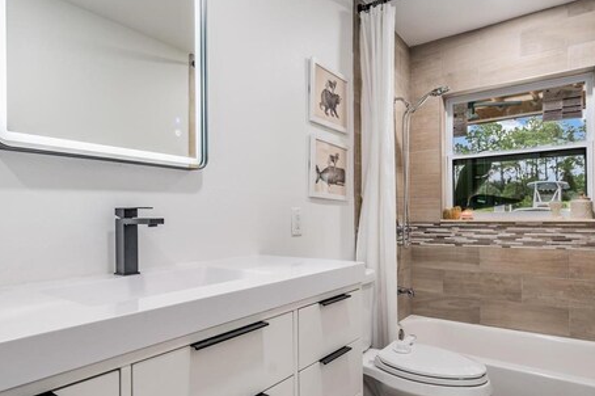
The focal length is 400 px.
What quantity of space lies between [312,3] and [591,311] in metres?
2.45

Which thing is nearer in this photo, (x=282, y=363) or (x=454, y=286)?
(x=282, y=363)

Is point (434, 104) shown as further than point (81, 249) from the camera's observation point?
Yes

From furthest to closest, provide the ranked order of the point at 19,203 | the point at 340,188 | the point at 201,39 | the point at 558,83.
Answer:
the point at 558,83, the point at 340,188, the point at 201,39, the point at 19,203

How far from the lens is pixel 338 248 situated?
2.22 meters

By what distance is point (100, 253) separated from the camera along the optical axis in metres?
1.12

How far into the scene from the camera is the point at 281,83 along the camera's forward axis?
1.87m

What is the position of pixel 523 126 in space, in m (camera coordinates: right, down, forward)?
(1.61, -0.50, 2.90)

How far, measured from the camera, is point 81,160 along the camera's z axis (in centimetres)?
111

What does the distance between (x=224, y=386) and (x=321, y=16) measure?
194 cm

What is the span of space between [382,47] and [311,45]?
0.48 meters

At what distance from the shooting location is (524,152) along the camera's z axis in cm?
287

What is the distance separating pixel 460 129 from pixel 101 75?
8.74ft

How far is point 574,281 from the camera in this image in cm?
250

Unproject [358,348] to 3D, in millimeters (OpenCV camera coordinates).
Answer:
(219, 543, 1407)

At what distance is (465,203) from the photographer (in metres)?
3.06

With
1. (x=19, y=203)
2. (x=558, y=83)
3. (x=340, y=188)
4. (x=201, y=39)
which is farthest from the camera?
(x=558, y=83)

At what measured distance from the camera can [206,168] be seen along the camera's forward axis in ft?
4.83

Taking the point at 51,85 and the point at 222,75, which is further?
the point at 222,75

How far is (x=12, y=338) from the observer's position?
531 mm

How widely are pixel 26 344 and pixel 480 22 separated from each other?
317 cm

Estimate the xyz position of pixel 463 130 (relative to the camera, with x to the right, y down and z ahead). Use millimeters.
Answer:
(1267, -510, 3105)

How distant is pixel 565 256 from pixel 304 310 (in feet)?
7.20
